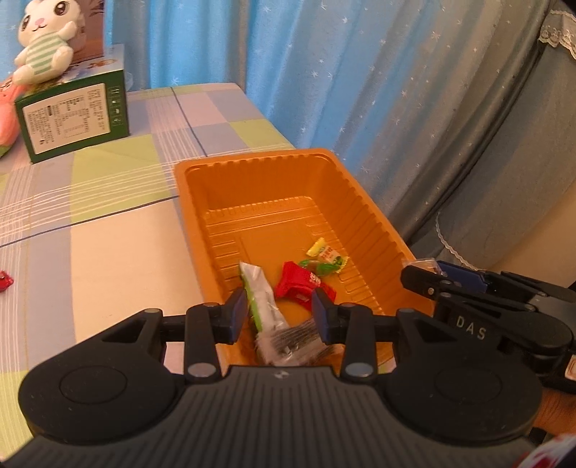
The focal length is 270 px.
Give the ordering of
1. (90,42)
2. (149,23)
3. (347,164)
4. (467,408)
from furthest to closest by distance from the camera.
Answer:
(347,164) → (149,23) → (90,42) → (467,408)

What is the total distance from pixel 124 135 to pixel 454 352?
20.18 inches

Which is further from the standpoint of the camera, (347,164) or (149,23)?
(347,164)

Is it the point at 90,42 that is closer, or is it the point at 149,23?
the point at 90,42

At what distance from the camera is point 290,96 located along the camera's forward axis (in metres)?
0.775

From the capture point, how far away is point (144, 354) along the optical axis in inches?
2.43

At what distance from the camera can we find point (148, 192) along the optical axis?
338 millimetres

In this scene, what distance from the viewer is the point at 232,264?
29.9 cm

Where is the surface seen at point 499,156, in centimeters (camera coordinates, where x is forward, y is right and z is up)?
(73.8, 82.5, 27.0)

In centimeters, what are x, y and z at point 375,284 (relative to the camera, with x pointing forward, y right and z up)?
(30.7, 11.5, -6.9)

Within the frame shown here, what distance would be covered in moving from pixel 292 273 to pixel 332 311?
178 mm

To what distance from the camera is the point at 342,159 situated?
1.053 meters

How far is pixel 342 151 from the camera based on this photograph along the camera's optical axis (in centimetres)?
102.3

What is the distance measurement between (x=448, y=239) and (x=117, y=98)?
1.254 m

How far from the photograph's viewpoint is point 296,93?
0.761m

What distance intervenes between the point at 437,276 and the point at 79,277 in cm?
34.8

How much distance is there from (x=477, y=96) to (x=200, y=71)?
1043 millimetres

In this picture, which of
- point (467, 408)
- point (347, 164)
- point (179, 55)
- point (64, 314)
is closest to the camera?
point (467, 408)

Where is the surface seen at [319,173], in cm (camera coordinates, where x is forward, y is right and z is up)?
(37.7, 5.5, 7.8)

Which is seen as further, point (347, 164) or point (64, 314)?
point (347, 164)

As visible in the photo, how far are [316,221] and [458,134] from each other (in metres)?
1.010

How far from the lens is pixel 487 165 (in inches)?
31.92

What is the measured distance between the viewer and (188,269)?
284mm
